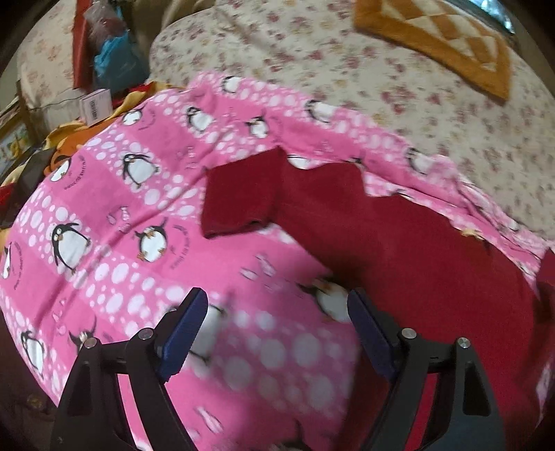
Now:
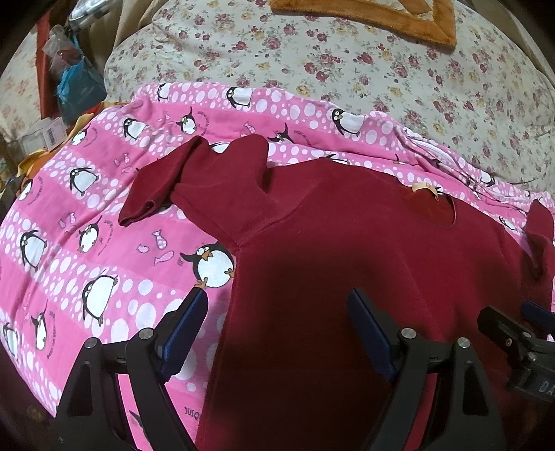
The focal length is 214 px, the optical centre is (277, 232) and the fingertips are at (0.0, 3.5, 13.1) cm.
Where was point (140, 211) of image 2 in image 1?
[238, 227]
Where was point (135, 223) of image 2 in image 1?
[224, 238]
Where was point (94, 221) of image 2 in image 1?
[157, 222]
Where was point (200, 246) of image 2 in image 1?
[315, 276]
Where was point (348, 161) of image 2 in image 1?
[414, 199]
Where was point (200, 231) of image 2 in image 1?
[311, 260]
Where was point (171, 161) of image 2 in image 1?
[263, 171]
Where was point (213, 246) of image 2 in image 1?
[330, 278]
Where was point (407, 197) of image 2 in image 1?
[458, 240]
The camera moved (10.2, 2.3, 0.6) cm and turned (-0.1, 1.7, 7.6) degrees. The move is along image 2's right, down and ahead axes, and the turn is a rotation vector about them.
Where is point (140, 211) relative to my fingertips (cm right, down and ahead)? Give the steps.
Match in image 1: (238, 227)
Lens distortion: too large to triangulate
Estimated depth ~ 19.4 cm
Right of the camera ~ -14.7 cm
Down from the camera ~ -2.2 cm
From the fingertips = (right, down, depth) - fingertips = (-14.7, -2.2, 19.4) - (0.0, 3.5, 13.1) = (-14.7, -5.7, 6.3) cm
Between the fingers? no
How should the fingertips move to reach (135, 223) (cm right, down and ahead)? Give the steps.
Match in image 1: (224, 238)
Lens distortion: too large to triangulate
Estimated depth ~ 20.1 cm
Right of the camera ~ -16.0 cm
Down from the camera ~ -1.0 cm
From the fingertips = (right, down, depth) - fingertips = (-16.0, -1.0, 20.1) - (0.0, 3.5, 13.1) = (-16.0, -4.5, 7.0) cm
Between the fingers? no
